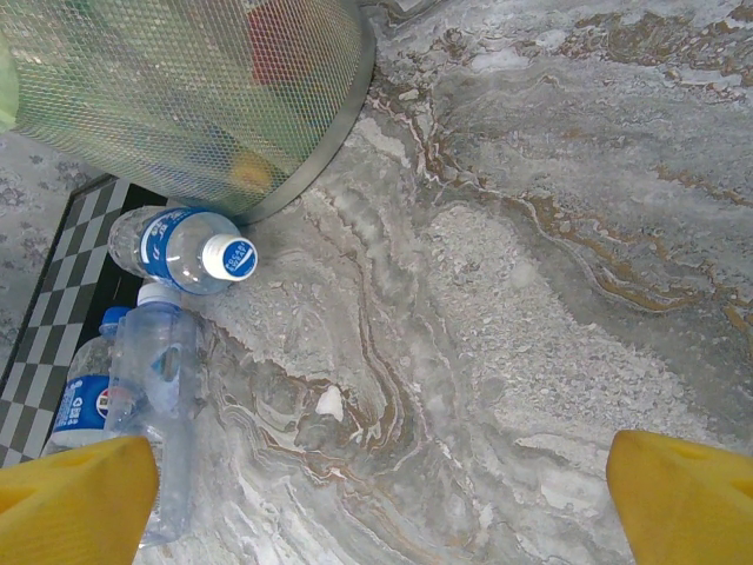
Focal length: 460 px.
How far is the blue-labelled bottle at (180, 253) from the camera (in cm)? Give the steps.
Physical span: about 6.0 cm
Edge pixels: (171, 287), (195, 207)
Span in the image = sqrt((195 - 171)^2 + (287 - 207)^2) = 84 px
Depth = focal length * physical span / span in the image = 460 * 6.0 / 84 = 32.9 cm
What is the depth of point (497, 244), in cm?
22.8
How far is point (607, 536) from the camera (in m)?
0.161
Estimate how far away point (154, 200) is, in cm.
48.3
